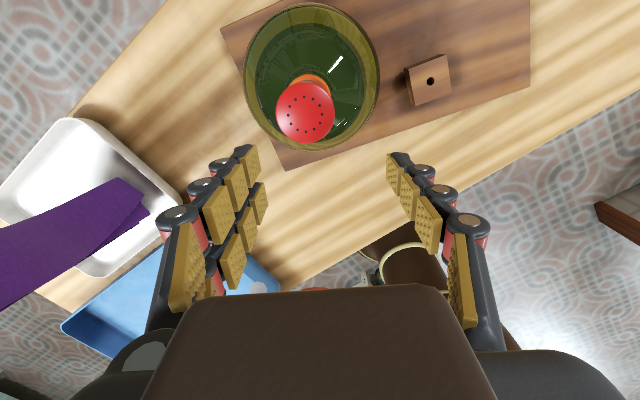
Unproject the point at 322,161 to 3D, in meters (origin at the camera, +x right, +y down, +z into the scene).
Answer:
(0.005, -0.077, 0.558)

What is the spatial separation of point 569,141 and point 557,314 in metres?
1.355

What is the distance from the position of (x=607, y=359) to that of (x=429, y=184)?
3.390m

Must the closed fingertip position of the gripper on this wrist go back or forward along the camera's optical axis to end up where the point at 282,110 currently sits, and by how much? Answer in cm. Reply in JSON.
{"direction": "forward", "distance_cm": 4.4}

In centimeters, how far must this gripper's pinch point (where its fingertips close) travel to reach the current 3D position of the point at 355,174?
41.1

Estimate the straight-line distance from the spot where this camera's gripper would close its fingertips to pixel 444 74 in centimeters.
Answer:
38.6

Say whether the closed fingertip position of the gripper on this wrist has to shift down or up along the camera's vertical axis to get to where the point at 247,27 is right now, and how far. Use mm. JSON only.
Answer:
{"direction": "up", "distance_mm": 260}

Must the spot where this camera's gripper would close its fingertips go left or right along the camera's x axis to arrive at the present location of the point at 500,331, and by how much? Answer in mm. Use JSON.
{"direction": "right", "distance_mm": 44}

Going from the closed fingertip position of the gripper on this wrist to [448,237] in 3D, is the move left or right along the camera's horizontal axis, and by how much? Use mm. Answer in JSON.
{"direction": "right", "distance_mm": 47}

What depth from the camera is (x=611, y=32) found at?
45.3cm

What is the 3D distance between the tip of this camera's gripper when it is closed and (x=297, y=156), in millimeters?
382

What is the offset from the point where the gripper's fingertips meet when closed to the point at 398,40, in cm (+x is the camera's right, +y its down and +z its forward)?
(12.3, -24.4, 27.9)

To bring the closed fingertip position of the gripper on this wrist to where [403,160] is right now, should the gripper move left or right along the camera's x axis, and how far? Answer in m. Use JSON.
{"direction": "right", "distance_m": 0.046}

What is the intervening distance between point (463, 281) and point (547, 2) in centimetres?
57.4

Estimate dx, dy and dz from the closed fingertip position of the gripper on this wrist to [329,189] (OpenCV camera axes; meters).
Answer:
(0.017, -0.012, 0.419)

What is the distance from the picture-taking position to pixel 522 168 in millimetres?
1479

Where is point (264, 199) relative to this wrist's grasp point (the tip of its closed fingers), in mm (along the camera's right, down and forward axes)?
(-40, 10, 17)

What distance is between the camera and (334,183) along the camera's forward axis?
0.581m

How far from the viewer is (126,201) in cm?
55.4

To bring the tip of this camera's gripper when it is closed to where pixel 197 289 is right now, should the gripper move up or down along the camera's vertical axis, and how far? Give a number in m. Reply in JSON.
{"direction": "down", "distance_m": 0.036}
